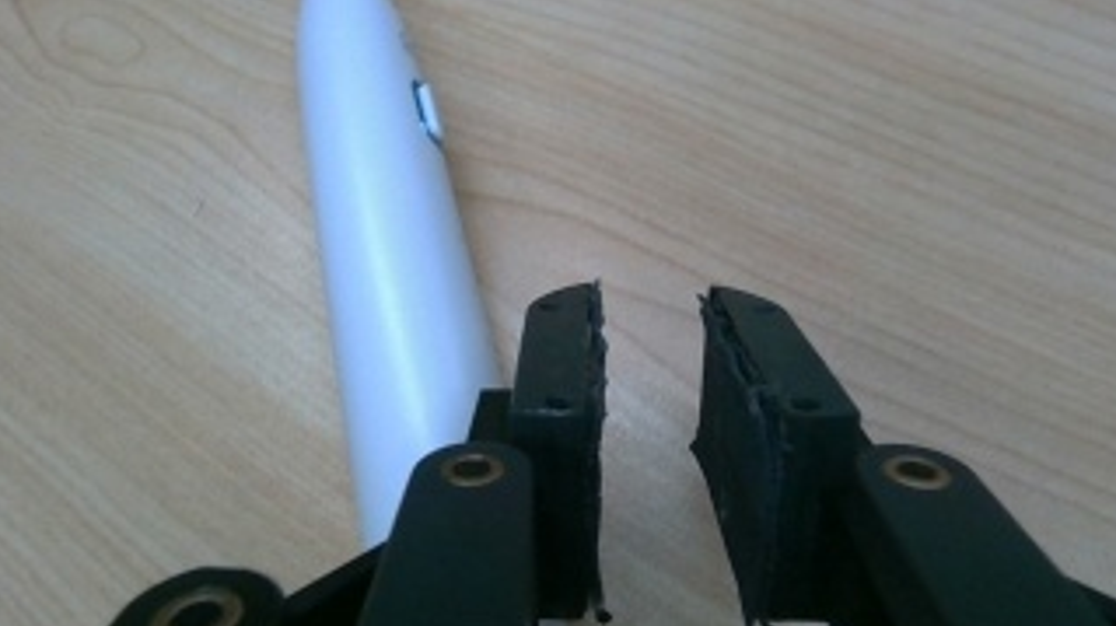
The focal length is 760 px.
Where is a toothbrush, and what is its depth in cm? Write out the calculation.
Position in the image: (379, 211)
Edges: (317, 216), (449, 197)
Size in the image = √((449 − 317)² + (216 − 197)²) = 133 px
Physical size ≈ 2.4 cm
Distance from the camera = focal length × physical size / size in the image = 760 × 2.4 / 133 = 13.7 cm
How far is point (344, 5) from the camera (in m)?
0.153
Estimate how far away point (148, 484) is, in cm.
13.1
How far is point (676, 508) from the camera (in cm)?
12.2
